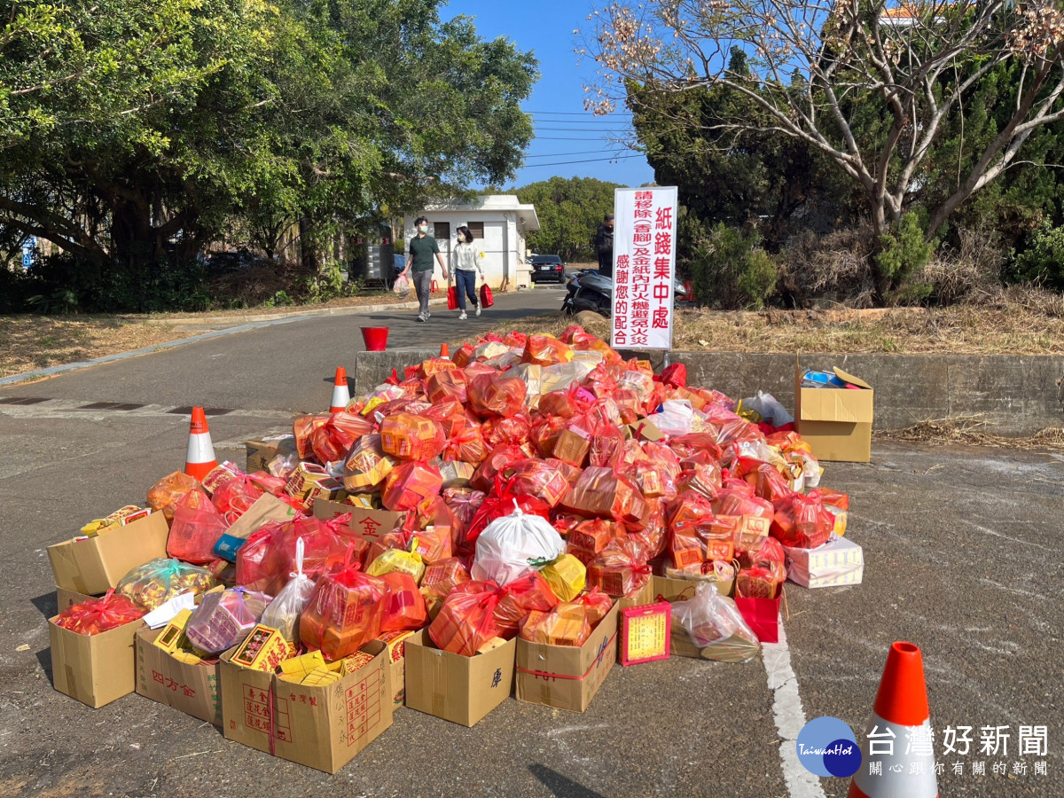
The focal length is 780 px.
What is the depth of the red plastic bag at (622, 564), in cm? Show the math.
Opposite edges: (587, 569), (650, 569)
True size ≈ 28.2 cm
Apparent size = 650 - 587 = 63 px
Distance from the camera = focal length * true size / apparent size = 780 * 28.2 / 63 = 349.1 cm
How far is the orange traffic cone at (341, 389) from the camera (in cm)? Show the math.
Opposite edges: (342, 366), (334, 412)
True size ≈ 38.6 cm
Apparent size = sqrt((342 - 334)^2 + (412 - 366)^2) = 47 px
Distance from the camera = focal length * true size / apparent size = 780 * 38.6 / 47 = 640.6 cm
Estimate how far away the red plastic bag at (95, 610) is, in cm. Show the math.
Opposite edges: (63, 627), (131, 600)
True size ≈ 29.4 cm
Apparent size = sqrt((131 - 63)^2 + (627 - 600)^2) = 73 px
Distance from the camera = focal length * true size / apparent size = 780 * 29.4 / 73 = 314.1 cm
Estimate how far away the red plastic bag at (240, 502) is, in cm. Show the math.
Opposite edges: (218, 511), (251, 481)
True size ≈ 24.0 cm
Apparent size = sqrt((251 - 218)^2 + (511 - 481)^2) = 45 px
Distance from the camera = focal length * true size / apparent size = 780 * 24.0 / 45 = 416.0 cm
